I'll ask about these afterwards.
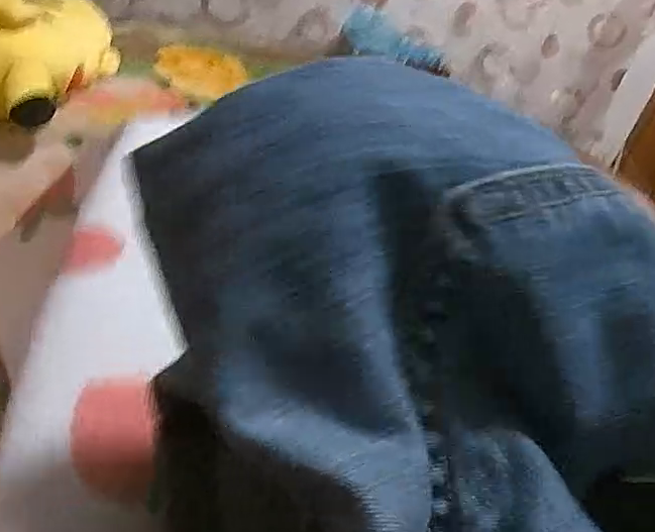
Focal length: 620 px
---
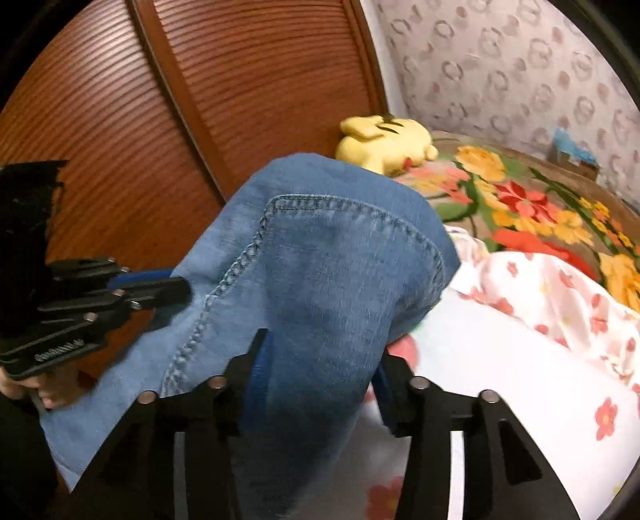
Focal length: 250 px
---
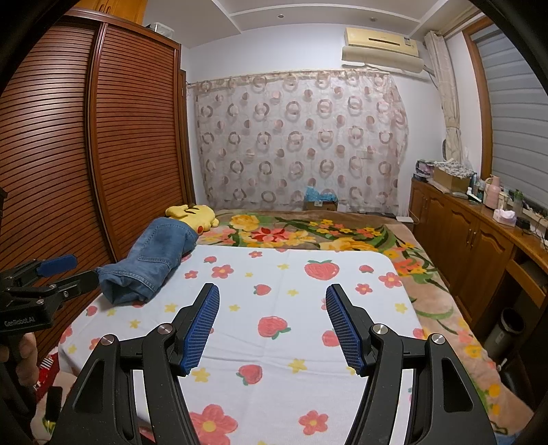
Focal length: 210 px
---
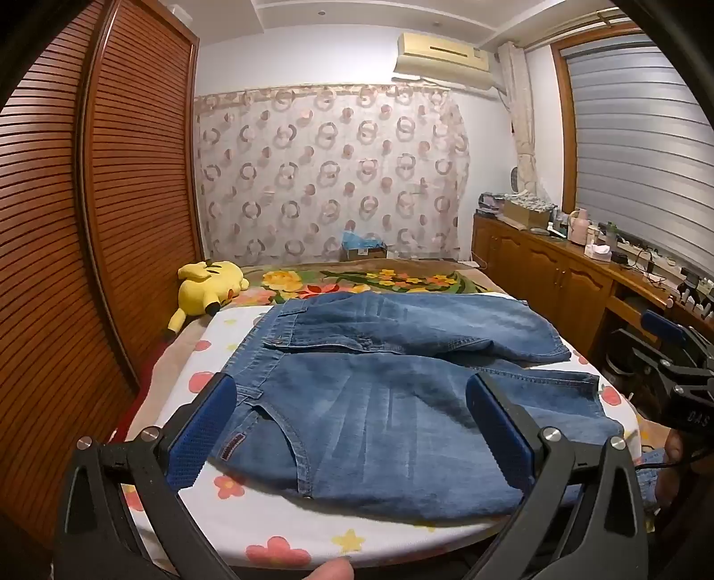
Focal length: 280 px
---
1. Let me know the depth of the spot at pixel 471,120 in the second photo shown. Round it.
114 centimetres
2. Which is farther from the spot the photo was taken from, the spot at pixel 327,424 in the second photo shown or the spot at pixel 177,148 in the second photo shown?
The spot at pixel 177,148 in the second photo shown
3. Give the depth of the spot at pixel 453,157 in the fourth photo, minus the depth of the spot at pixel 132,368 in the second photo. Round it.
171 centimetres
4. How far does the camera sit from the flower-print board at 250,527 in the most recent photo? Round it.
16 centimetres
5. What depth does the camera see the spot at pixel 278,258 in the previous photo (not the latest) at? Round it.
48 centimetres
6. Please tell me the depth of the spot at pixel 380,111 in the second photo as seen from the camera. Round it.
81 centimetres
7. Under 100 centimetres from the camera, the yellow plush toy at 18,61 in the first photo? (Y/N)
Y
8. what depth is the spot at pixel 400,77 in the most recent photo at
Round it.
156 centimetres
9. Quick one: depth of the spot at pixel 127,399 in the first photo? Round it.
18 centimetres
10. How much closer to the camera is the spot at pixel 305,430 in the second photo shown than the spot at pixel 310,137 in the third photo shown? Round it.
175 centimetres
